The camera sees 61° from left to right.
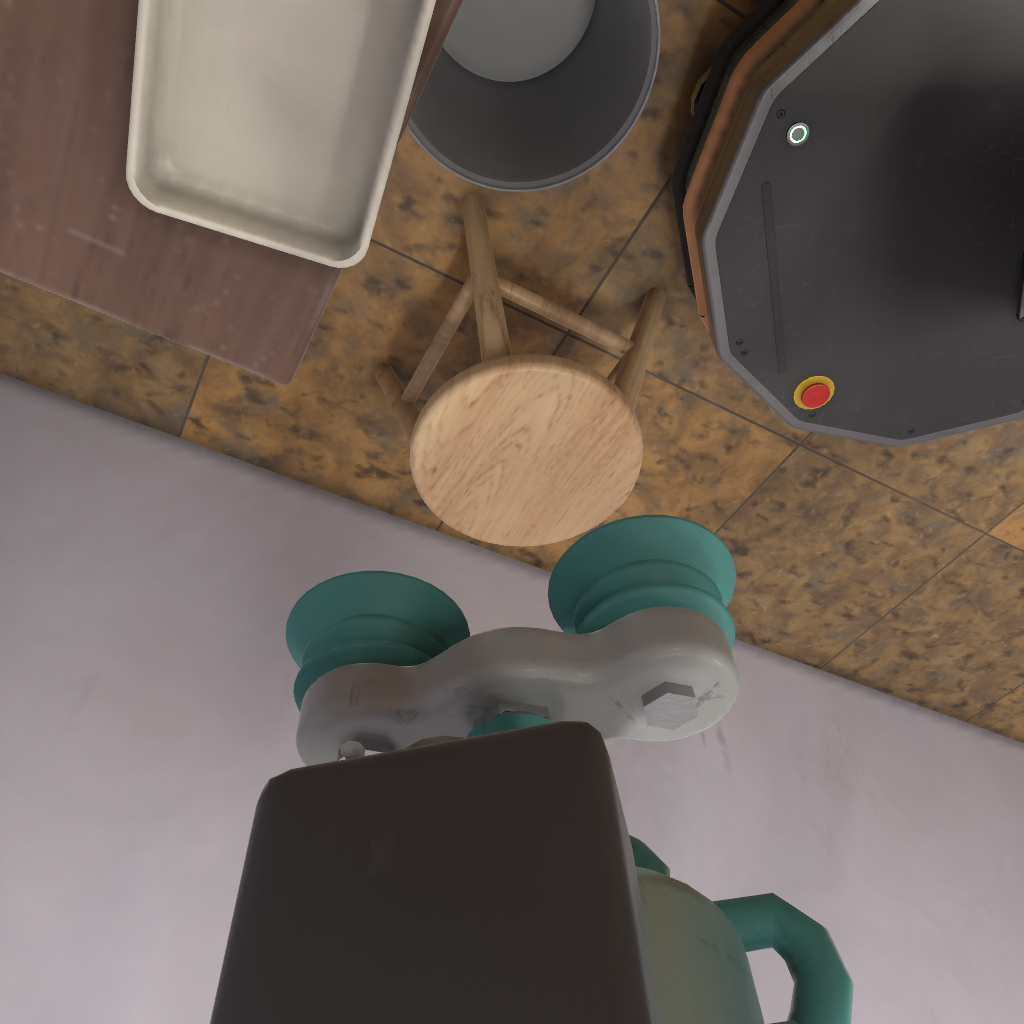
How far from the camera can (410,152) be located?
1.06 metres

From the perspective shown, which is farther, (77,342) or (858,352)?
(77,342)

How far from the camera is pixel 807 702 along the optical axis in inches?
66.56

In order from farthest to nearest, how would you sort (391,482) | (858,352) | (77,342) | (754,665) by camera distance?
1. (754,665)
2. (391,482)
3. (77,342)
4. (858,352)

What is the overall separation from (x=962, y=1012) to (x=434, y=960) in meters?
1.62

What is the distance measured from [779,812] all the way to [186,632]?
0.98m

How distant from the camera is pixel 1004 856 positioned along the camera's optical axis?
1.67m

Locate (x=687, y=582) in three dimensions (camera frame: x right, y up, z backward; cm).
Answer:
(2.8, -1.1, -13.9)

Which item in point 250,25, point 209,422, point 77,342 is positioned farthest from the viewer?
point 209,422

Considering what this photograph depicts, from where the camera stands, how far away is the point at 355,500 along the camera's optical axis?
143.3cm

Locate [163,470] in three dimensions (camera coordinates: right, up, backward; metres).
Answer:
(-0.514, 0.061, -1.272)

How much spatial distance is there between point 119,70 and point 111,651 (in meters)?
0.91

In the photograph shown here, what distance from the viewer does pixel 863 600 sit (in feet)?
5.43

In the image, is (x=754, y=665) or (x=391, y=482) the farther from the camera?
(x=754, y=665)

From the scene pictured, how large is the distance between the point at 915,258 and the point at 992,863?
1276mm

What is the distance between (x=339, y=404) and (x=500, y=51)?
54.3 cm

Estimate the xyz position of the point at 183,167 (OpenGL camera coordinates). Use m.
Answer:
(-0.106, 0.111, -0.278)

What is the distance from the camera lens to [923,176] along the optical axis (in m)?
0.85

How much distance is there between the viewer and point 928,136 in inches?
32.34

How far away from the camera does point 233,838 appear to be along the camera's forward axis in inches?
37.60

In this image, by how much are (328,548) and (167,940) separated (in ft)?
1.98

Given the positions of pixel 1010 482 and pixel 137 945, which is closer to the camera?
pixel 137 945

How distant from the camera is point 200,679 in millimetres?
1068
